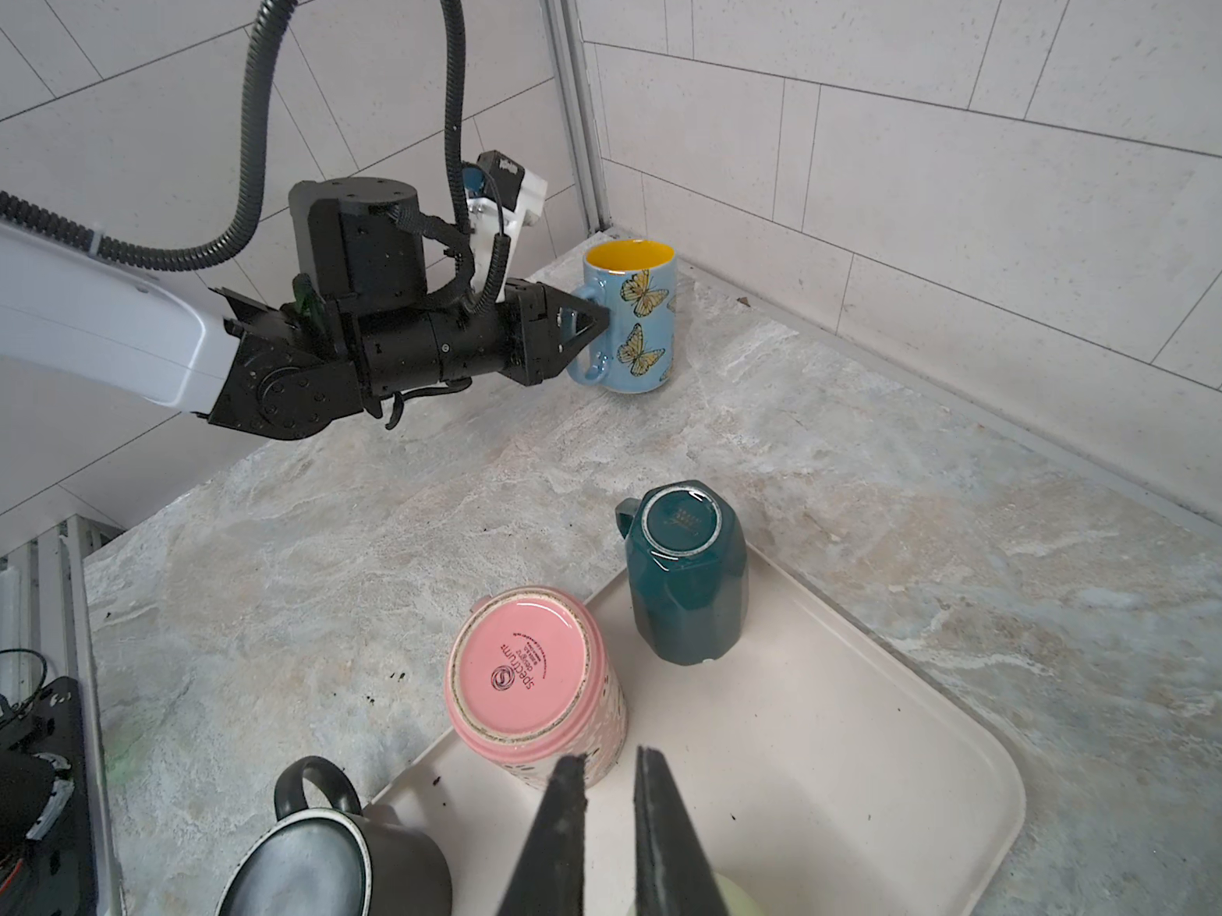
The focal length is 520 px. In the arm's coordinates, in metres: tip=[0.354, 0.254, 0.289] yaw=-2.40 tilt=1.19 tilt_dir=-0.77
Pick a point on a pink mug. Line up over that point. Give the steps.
Pink mug: at (535, 691)
Going straight down, the gripper lands at: (677, 912)
Gap right in the picture ≈ -0.058 m
Gap up in the picture ≈ 0.077 m
Picture right, in the arm's axes = (cos(yaw), sin(yaw)) = (cos(-2.40), sin(-2.40)) = (-0.737, -0.675)
Picture up, in the arm's axes = (-sin(yaw), cos(yaw)) = (0.675, -0.737)
Move = gap right × picture right + gap up × picture up = -0.058 × (-0.737, -0.675) + 0.077 × (0.675, -0.737) = (0.095, -0.018) m
New position = tip + move = (0.354, 0.254) + (0.095, -0.018) = (0.449, 0.236) m
Distance to move = √(0.095² + (-0.018)²) = 0.097 m
Already lined up (within 0.02 m)? 0.097 ≥ 0.02, so no
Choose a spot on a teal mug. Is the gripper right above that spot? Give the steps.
Teal mug: at (683, 578)
Going straight down, the gripper lands at: (677, 912)
Gap right in the picture ≈ 0.022 m
Gap up in the picture ≈ 0.134 m
Picture right, in the arm's axes = (cos(yaw), sin(yaw)) = (cos(-2.40), sin(-2.40)) = (-0.737, -0.675)
Picture up, in the arm's axes = (-sin(yaw), cos(yaw)) = (0.675, -0.737)
Move = gap right × picture right + gap up × picture up = 0.022 × (-0.737, -0.675) + 0.134 × (0.675, -0.737) = (0.074, -0.114) m
New position = tip + move = (0.354, 0.254) + (0.074, -0.114) = (0.428, 0.140) m
Distance to move = √(0.074² + (-0.114)²) = 0.136 m
Lined up (within 0.02 m)? 0.136 ≥ 0.02, so no
